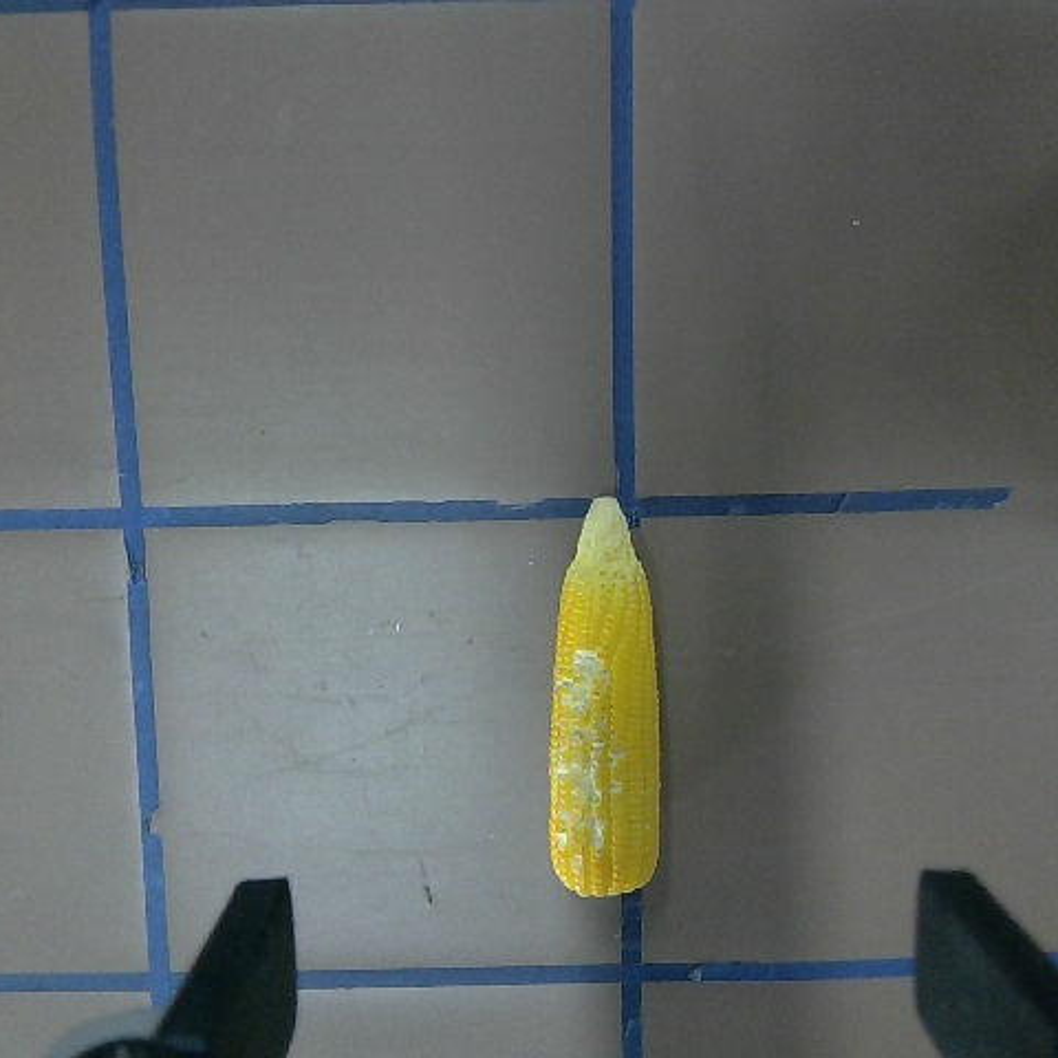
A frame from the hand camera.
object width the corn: 50 mm
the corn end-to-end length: 187 mm
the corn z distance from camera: 476 mm
